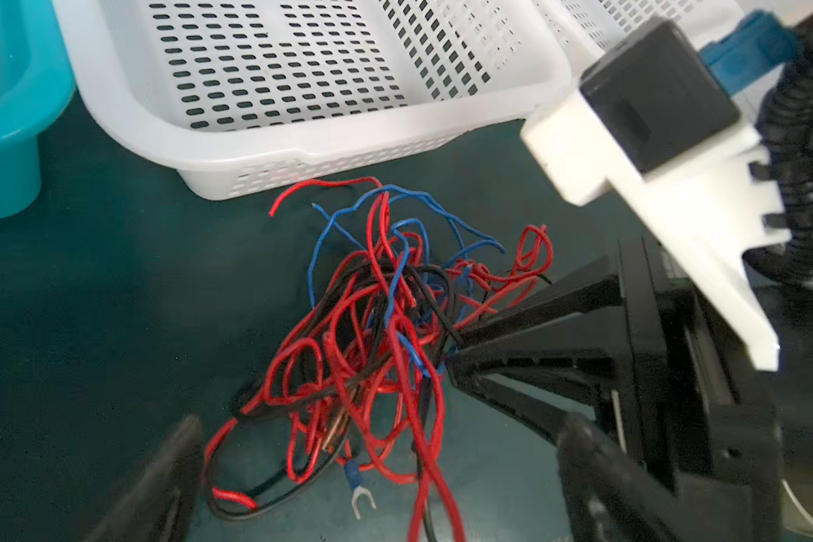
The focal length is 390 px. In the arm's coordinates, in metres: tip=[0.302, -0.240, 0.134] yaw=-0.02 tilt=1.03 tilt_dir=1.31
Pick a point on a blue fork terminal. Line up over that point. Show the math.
Blue fork terminal: pixel (355, 485)
Where the gripper would land: (283, 449)
Error right in the picture ≈ 0.039 m
Error up in the picture ≈ -0.015 m
Picture right, in the arm's axes = (cos(yaw), sin(yaw)) = (cos(-0.02), sin(-0.02)) = (1.000, -0.020)
Picture up, in the arm's axes = (-sin(yaw), cos(yaw)) = (0.020, 1.000)
Move = error right × picture right + error up × picture up = 0.039 × (1.000, -0.020) + (-0.015) × (0.020, 1.000) = (0.039, -0.016) m
Target = tip + move = (0.302, -0.240) + (0.039, -0.016) = (0.341, -0.256) m
Length of the move = √(0.039² + (-0.016)²) = 0.042 m
Lined up before moving (within 0.02 m)? 0.042 ≥ 0.02, so no
